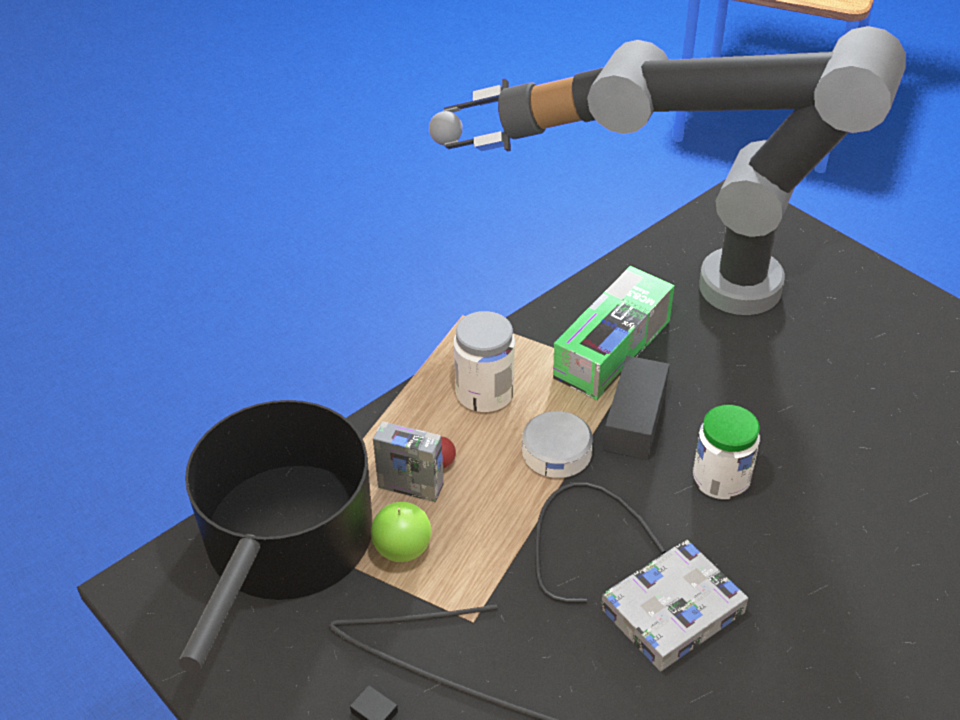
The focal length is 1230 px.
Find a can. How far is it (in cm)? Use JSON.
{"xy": [557, 444], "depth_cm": 147.8}
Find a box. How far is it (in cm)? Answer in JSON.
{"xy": [673, 604], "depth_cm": 132.2}
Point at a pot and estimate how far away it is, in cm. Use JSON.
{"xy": [277, 494], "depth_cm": 146.8}
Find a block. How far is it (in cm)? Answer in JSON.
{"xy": [373, 706], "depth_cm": 125.7}
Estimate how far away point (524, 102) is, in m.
1.659
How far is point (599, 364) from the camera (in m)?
1.530
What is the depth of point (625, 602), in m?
1.325
